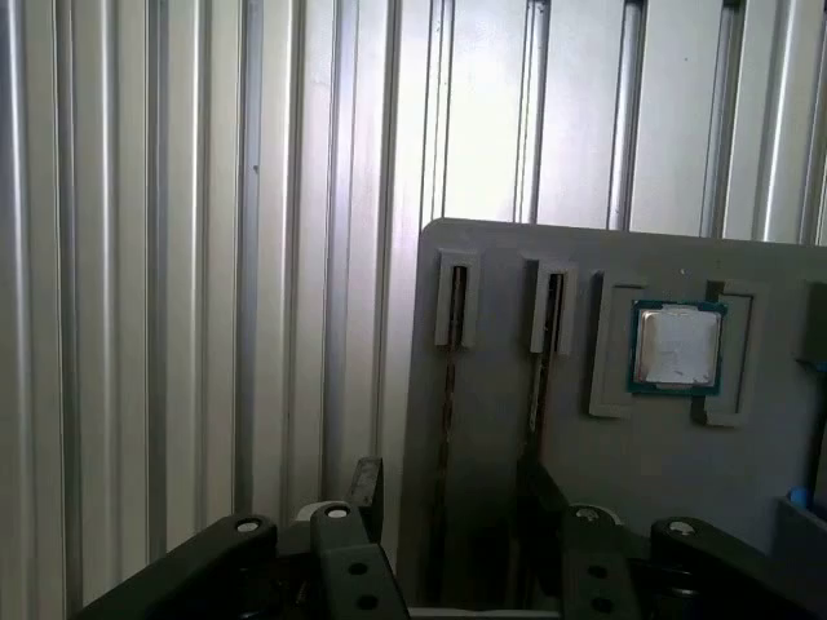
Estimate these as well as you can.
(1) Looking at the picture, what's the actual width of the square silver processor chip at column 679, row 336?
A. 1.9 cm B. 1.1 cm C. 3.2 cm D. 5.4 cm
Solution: C.
